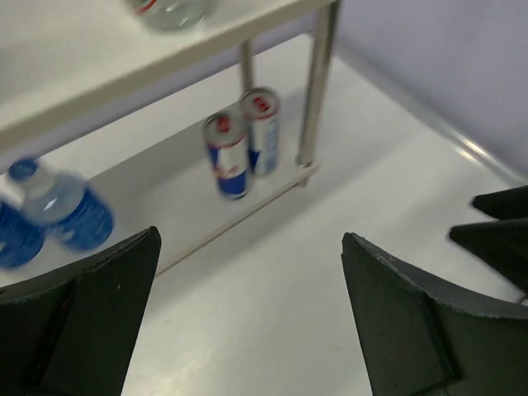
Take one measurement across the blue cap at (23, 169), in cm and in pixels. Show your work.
True size ≈ 1.9 cm
Edges: (15, 161), (31, 176)
Size in pixels = √((31 − 15)² + (176 − 161)²) = 22 px
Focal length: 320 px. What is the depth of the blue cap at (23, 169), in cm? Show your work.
Distance = focal length × true size / size in pixels = 320 × 1.9 / 22 = 27.6 cm
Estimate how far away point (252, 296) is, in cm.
48.3
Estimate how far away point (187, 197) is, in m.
0.493
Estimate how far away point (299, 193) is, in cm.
57.0
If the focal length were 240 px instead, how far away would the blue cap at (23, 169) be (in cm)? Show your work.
Distance = focal length × true size / size in pixels = 240 × 1.9 / 22 = 20.7 cm
